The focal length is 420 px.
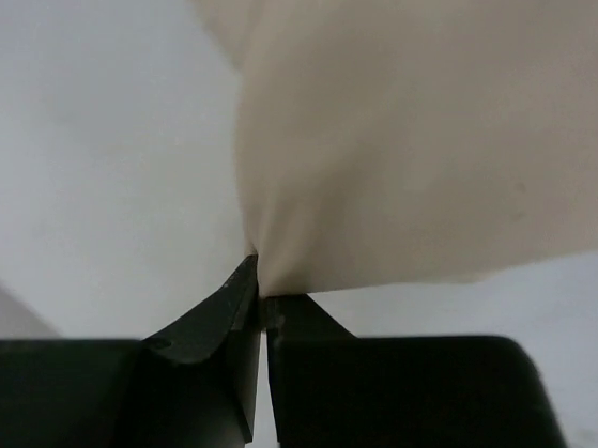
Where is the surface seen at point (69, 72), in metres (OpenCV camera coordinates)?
(-0.094, -0.062, 0.163)

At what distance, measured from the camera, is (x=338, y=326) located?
85mm

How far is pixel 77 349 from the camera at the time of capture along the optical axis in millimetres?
32

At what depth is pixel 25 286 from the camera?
310 millimetres

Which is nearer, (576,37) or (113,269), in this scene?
(576,37)

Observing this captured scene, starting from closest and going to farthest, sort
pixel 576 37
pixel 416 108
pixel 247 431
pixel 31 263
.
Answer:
pixel 247 431
pixel 576 37
pixel 416 108
pixel 31 263

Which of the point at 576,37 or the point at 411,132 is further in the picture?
the point at 411,132

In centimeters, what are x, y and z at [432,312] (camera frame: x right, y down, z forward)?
(5.2, 3.4, 16.5)

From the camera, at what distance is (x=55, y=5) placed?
5.79 inches

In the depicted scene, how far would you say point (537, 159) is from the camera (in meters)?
0.120

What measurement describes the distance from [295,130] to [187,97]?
0.045 meters

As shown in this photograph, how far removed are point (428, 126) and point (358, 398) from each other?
107 mm

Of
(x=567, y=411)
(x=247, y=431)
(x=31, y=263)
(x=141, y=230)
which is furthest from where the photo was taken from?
(x=31, y=263)

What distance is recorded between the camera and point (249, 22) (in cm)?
12.4

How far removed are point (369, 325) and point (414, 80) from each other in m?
0.106

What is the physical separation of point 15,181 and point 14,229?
0.051 meters

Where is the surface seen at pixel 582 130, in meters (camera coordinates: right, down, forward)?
(0.075, -0.025, 0.113)

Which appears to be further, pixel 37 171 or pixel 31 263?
pixel 31 263

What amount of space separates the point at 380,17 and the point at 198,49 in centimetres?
6.0

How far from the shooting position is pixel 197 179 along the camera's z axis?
6.73 inches

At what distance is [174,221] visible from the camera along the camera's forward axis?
19.3 centimetres

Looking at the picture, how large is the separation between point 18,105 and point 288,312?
0.179 meters

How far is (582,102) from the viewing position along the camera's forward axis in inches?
4.30
